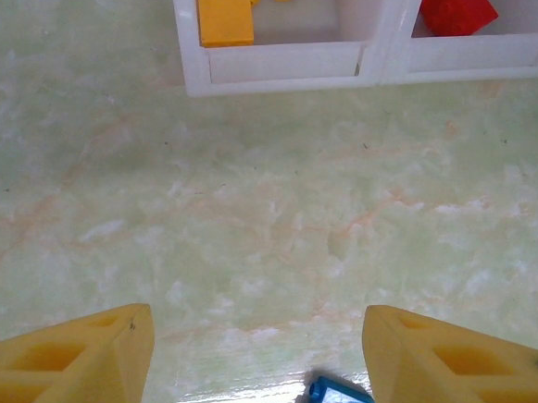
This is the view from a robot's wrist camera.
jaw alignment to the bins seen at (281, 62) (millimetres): 12 to the right, then 32 up
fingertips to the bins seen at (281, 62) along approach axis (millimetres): 154
